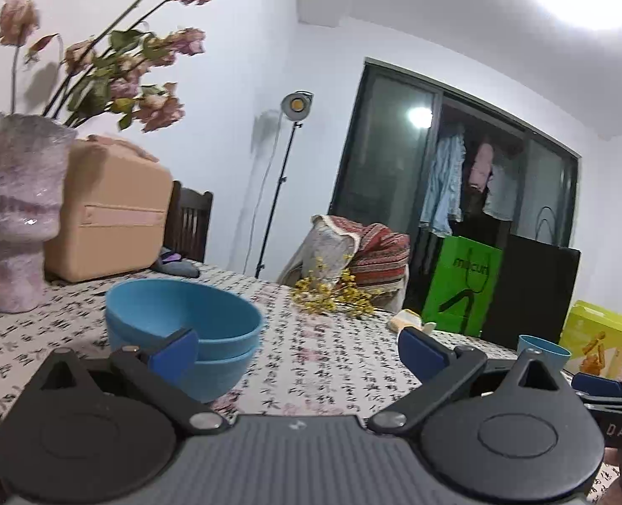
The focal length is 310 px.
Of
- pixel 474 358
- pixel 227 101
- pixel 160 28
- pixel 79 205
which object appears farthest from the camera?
pixel 227 101

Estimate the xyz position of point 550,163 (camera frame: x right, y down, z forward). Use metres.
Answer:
(2.333, -0.853, 2.304)

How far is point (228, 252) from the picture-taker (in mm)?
2063

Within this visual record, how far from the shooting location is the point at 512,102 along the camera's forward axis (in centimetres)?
218.1

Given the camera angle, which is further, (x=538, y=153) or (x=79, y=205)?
(x=538, y=153)

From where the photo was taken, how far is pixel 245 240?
2115 mm

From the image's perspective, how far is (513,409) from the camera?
0.06 m

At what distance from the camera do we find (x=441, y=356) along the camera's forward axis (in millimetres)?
105

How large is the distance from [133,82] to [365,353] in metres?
0.60

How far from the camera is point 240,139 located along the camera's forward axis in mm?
1685

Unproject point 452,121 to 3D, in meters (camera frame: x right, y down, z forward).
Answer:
(1.415, -1.297, 2.696)

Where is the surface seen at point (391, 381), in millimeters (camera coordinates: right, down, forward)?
(120, 190, 426)

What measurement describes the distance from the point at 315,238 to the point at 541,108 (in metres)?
2.69

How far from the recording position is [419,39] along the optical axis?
2.13 metres

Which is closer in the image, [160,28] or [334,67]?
[160,28]

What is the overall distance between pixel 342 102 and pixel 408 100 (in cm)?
58.4

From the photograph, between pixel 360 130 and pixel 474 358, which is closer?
pixel 474 358

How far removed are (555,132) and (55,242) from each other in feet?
11.57

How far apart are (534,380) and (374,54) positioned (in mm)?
2694

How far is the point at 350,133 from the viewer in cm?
226.6

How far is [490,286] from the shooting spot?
2.703ft

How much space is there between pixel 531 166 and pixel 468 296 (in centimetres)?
237.1

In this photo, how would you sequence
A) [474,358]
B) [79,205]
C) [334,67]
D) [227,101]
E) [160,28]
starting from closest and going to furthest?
[474,358] < [79,205] < [160,28] < [227,101] < [334,67]
